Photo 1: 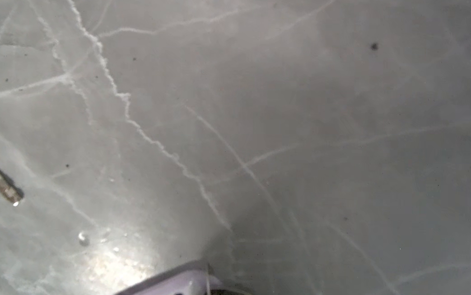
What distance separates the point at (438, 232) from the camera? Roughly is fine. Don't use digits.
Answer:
One hundred six millimetres
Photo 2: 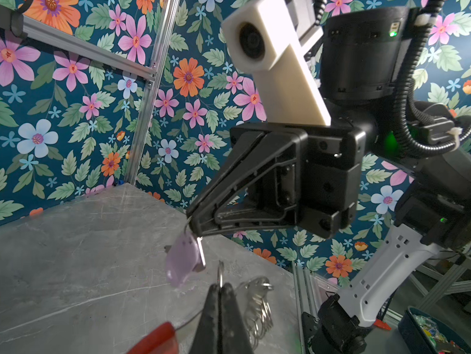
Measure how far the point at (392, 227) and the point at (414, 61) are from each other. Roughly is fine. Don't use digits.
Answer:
Three hundred forty-six millimetres
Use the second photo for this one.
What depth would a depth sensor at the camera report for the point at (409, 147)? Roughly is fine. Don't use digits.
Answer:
One hundred ninety-three millimetres
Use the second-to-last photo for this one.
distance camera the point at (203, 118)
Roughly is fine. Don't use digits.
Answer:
Ninety-nine millimetres
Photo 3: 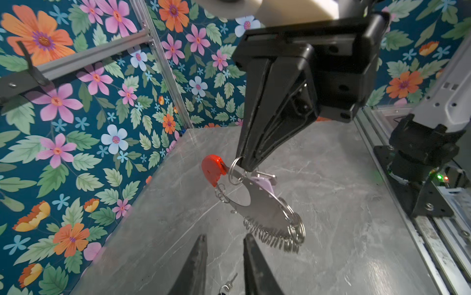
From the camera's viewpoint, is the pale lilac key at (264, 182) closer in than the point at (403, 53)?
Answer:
Yep
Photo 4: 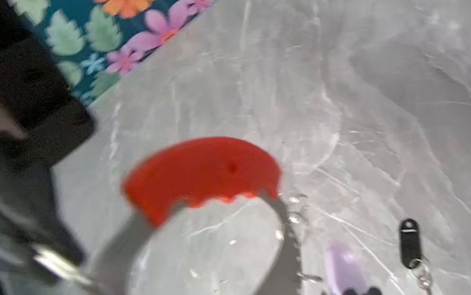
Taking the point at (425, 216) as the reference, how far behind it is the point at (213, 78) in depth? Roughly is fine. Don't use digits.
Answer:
Two hundred forty-five millimetres
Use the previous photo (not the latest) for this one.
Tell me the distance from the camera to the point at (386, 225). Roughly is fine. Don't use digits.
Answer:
Three hundred forty-two millimetres
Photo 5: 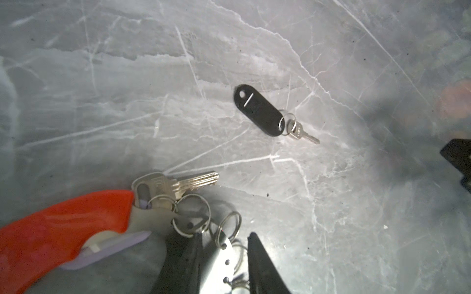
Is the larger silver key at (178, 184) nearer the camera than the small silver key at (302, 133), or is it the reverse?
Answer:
The larger silver key
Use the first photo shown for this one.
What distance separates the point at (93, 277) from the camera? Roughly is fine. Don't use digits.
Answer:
One hundred five millimetres
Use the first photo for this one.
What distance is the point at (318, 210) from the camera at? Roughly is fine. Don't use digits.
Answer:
One hundred four millimetres
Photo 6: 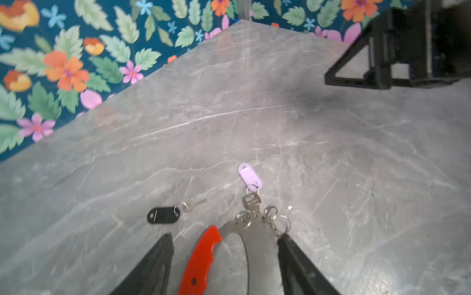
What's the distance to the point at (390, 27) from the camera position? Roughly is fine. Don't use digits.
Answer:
One hundred fifty-one millimetres
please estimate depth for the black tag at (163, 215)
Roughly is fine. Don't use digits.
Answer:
Two hundred thirty-four millimetres
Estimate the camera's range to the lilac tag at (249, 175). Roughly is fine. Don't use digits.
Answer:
Two hundred fifty-two millimetres
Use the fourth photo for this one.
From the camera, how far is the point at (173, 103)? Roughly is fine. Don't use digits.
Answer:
Six hundred twenty millimetres
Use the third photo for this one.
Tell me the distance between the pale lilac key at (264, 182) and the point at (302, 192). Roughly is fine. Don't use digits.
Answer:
Three hundred fifty-four millimetres
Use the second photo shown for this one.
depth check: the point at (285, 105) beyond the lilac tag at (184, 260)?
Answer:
Yep
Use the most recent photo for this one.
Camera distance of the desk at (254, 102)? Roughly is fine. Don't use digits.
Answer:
Three hundred forty-five millimetres
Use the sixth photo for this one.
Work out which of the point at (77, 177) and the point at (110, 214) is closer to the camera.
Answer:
The point at (110, 214)
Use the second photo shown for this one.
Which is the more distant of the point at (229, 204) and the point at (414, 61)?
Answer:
The point at (414, 61)
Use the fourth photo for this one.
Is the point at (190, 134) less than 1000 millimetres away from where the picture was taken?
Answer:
Yep
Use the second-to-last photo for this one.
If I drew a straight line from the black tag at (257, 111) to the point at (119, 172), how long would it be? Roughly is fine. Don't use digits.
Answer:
One hundred one millimetres
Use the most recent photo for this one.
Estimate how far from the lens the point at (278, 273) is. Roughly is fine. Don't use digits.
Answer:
One hundred eighty-four millimetres
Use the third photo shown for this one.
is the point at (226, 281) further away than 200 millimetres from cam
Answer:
Yep
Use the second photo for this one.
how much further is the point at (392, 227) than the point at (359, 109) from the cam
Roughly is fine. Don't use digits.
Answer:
Two hundred nineteen millimetres
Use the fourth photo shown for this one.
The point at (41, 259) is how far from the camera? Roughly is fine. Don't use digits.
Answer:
One hundred seventeen millimetres
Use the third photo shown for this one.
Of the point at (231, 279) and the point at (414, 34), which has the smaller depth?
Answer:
The point at (231, 279)
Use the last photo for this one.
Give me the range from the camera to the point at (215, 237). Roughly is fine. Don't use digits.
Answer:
Two hundred nine millimetres
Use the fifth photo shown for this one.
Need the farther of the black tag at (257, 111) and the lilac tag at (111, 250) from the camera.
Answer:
The black tag
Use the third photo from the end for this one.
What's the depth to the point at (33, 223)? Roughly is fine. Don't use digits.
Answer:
One hundred eighteen millimetres
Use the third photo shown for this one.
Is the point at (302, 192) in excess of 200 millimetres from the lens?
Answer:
Yep
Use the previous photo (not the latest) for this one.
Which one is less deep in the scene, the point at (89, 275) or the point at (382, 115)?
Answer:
The point at (89, 275)
